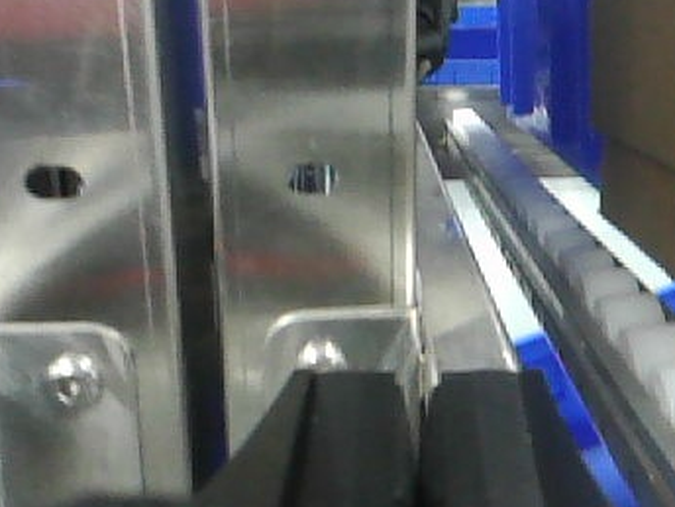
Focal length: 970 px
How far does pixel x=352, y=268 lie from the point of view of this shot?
24.3 centimeters
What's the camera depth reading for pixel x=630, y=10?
42.6 centimeters
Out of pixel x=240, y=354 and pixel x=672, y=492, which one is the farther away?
pixel x=672, y=492
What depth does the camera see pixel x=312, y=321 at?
24.5 centimeters
